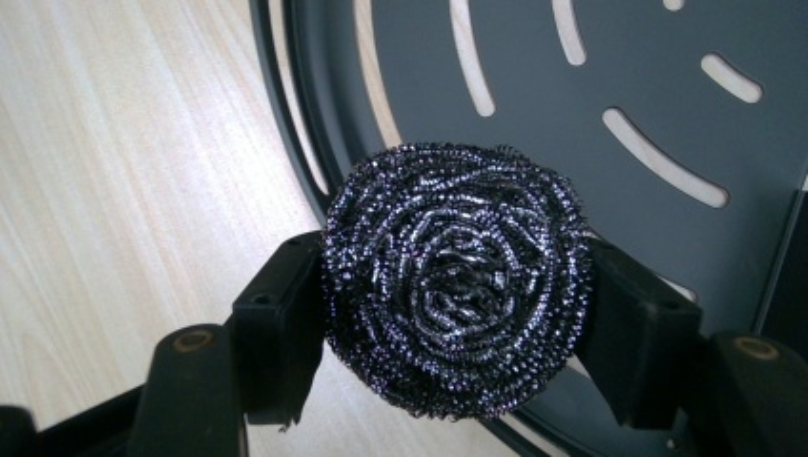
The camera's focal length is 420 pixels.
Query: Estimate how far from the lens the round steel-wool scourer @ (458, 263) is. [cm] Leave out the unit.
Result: 7.9
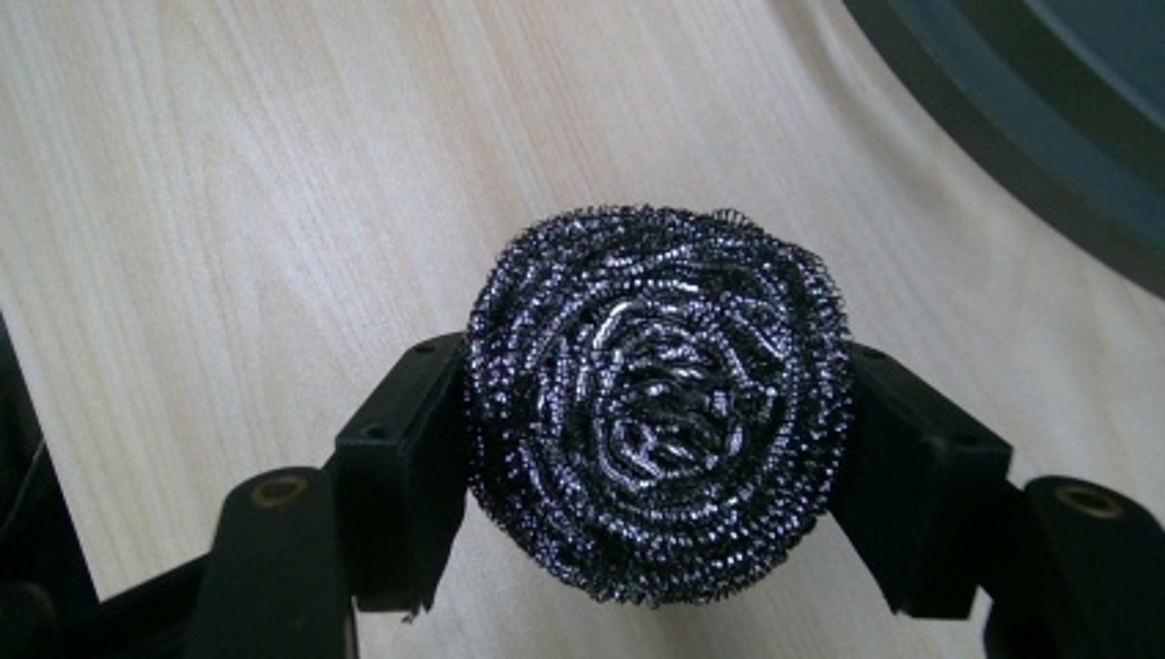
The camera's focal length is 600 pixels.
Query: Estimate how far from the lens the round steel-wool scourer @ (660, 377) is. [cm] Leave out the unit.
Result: 7.8
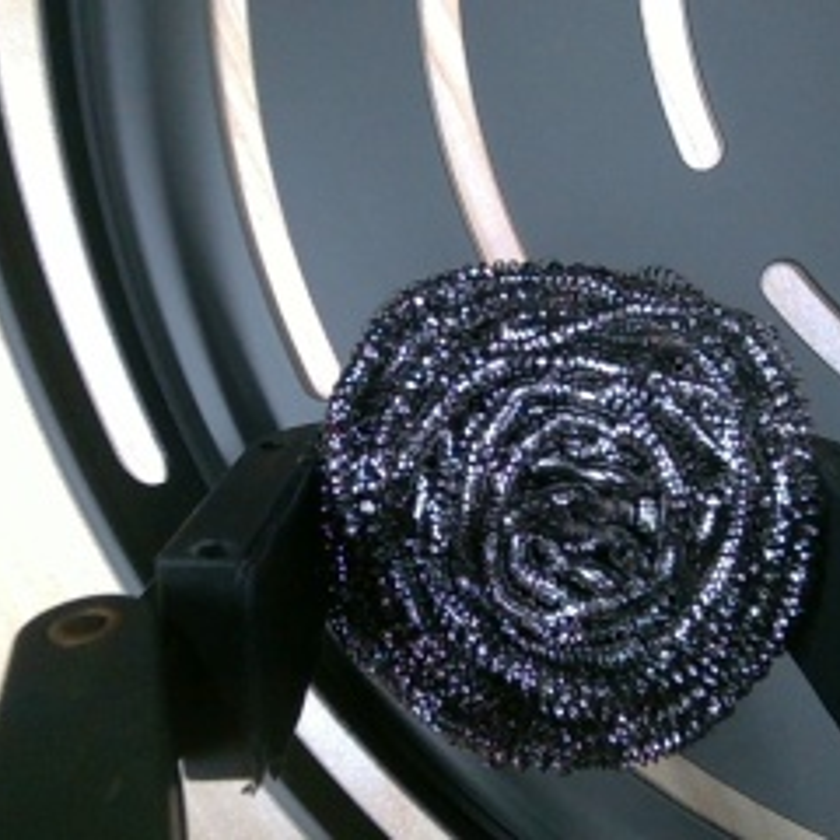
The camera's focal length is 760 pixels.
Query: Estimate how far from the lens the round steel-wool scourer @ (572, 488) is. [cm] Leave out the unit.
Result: 7.9
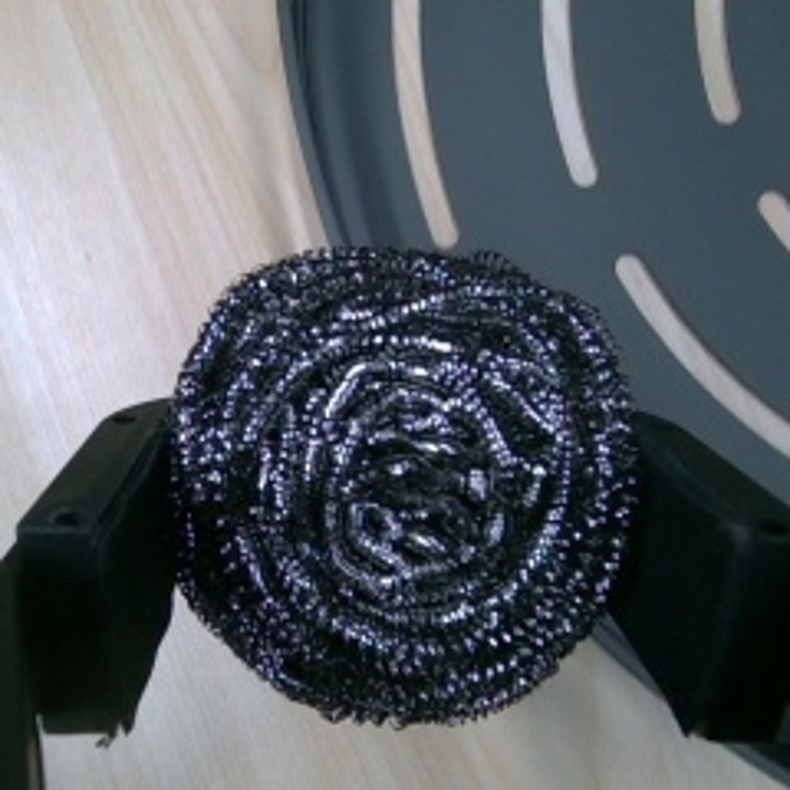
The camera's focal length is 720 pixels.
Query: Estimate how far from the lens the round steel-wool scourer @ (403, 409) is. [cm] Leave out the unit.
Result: 7.9
